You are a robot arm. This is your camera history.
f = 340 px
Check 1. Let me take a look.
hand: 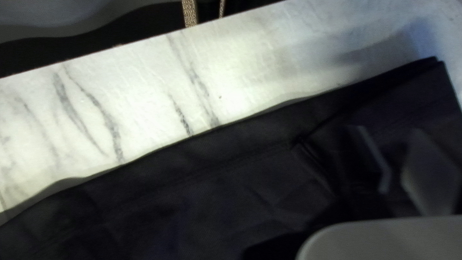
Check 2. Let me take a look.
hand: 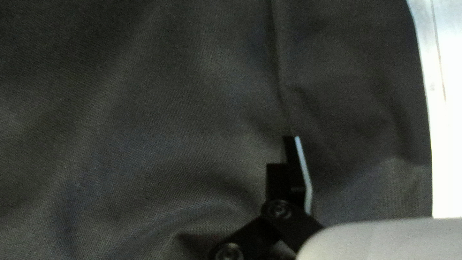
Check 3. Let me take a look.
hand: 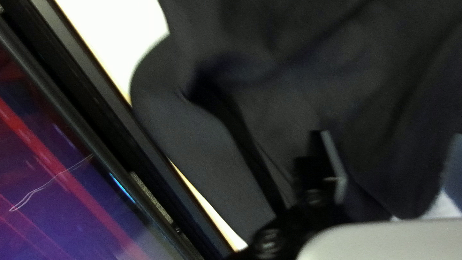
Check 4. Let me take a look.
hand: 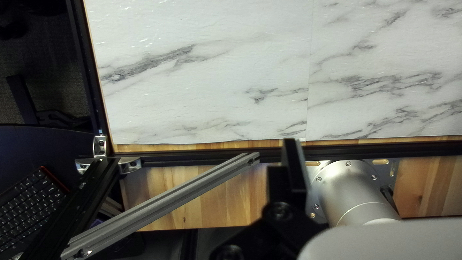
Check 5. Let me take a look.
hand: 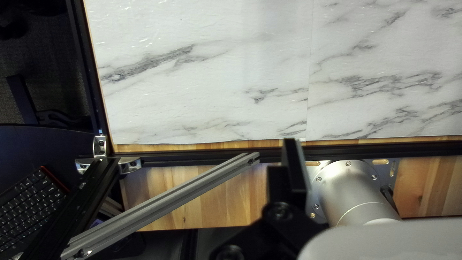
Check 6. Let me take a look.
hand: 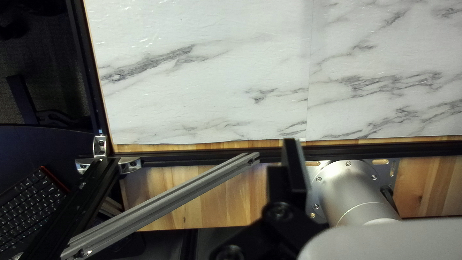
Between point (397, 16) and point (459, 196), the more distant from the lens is point (459, 196).
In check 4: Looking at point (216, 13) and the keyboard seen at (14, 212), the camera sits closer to point (216, 13).
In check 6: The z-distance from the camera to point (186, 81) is 19.8 inches.
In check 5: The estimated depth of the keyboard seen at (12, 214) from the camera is 31.3 inches.
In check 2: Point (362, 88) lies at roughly 7.4 inches from the camera.
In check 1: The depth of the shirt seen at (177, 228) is 7.6 inches.
